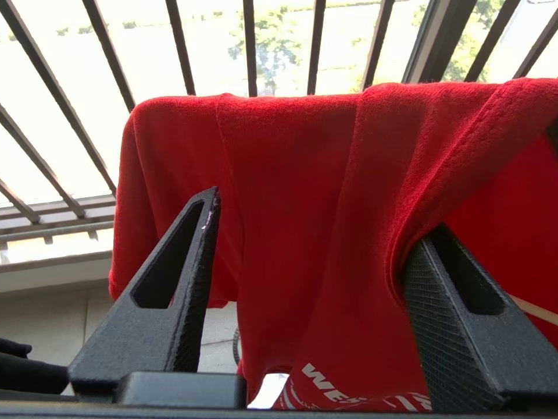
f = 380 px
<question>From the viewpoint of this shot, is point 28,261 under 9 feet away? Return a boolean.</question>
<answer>true</answer>
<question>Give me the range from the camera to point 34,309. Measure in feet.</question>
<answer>The camera sees point 34,309 at a depth of 4.2 feet.</answer>
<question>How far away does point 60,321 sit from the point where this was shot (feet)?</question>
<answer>The depth of point 60,321 is 4.2 feet.</answer>
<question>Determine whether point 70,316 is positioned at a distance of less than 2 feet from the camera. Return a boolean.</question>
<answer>false</answer>
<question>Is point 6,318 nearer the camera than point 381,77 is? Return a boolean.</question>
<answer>false</answer>
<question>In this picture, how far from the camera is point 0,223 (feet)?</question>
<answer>Point 0,223 has a depth from the camera of 3.8 feet.</answer>
